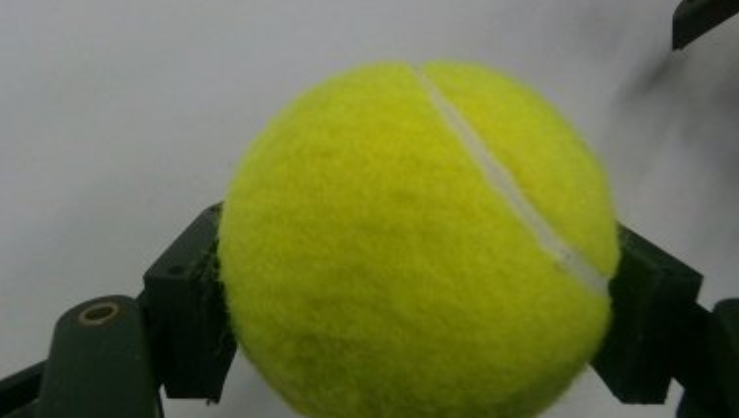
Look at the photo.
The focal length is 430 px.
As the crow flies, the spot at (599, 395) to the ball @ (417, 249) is 16.2 centimeters.
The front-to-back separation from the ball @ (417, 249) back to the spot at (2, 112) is 9.7 centimeters.
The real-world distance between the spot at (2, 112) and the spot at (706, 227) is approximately 32.4 centimeters.
